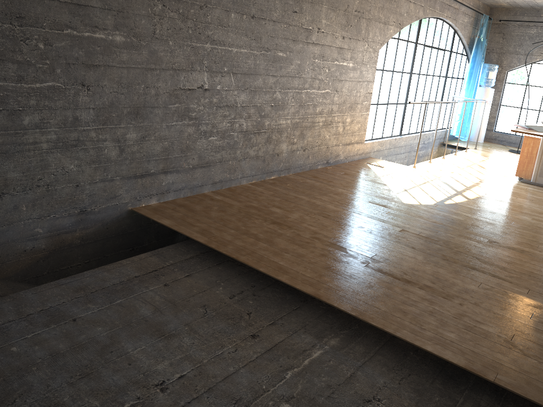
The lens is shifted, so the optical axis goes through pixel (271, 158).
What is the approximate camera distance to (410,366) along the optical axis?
6.72 ft

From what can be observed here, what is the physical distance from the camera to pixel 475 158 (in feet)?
23.2

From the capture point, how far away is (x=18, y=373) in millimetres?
1736

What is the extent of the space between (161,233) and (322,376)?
2024 millimetres

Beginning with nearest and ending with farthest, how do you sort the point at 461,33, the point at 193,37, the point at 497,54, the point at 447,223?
the point at 193,37
the point at 447,223
the point at 461,33
the point at 497,54

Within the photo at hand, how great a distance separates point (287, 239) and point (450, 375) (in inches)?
52.2

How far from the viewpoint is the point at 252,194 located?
3.98 metres

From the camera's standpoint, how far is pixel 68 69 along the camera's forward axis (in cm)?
275

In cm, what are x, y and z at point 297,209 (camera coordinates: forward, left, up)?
(374, -21, -41)

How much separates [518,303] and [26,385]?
2.42 m

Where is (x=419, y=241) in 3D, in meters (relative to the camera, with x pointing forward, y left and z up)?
(3.35, -1.06, -0.60)

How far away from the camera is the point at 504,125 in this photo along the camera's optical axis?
75.3 ft

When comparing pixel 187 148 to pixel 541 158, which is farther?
pixel 541 158

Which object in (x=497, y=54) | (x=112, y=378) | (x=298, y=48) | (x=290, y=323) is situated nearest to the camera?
(x=112, y=378)

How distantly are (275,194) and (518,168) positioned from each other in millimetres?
3486

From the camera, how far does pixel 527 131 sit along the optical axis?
456 cm

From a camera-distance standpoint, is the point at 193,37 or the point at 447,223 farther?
the point at 447,223

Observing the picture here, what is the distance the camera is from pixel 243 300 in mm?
2433

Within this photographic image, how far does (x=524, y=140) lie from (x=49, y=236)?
17.5ft

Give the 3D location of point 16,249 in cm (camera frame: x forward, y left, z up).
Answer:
(275, 150, -54)

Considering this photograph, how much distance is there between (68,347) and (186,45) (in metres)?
2.19

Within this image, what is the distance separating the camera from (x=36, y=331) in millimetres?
1990

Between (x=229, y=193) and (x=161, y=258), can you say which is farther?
(x=229, y=193)
